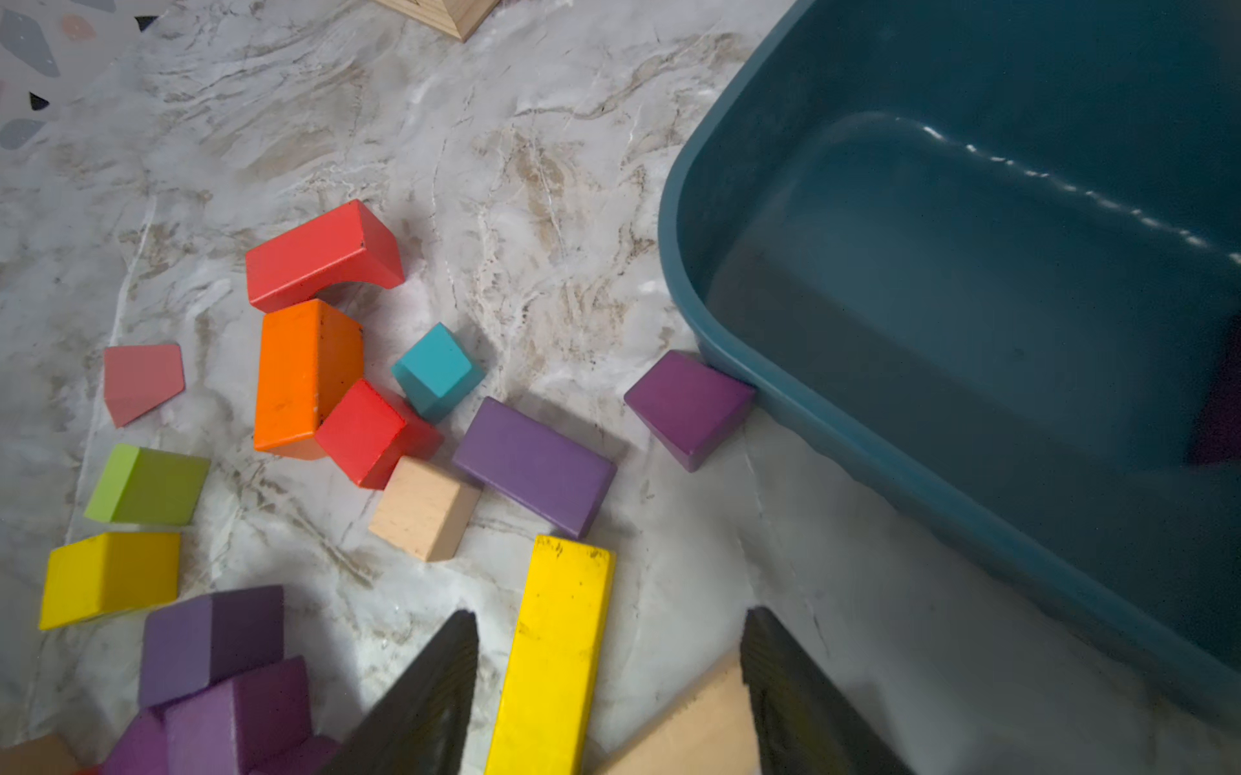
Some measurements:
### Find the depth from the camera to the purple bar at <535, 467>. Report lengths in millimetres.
Somewhere near 169 mm.

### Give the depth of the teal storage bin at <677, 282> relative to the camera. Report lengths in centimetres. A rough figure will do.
It's roughly 12 cm from the lens.

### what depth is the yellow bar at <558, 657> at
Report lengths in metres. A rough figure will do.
About 0.15 m.

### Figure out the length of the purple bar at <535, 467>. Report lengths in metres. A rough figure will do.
It's 0.06 m long.

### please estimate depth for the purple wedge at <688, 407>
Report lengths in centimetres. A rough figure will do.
Close to 15 cm.

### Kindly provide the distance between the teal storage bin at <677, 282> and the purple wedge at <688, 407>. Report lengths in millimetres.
The distance is about 44 mm.

